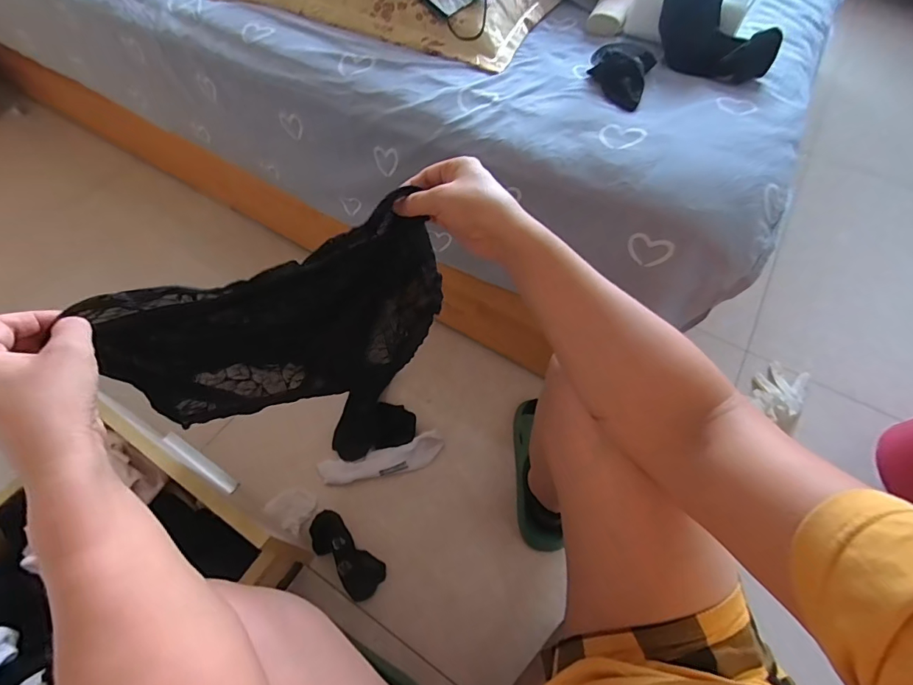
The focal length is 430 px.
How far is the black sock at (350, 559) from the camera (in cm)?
67.8
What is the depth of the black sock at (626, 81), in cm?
53.5
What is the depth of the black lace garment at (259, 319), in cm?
46.7
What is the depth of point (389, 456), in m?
0.744
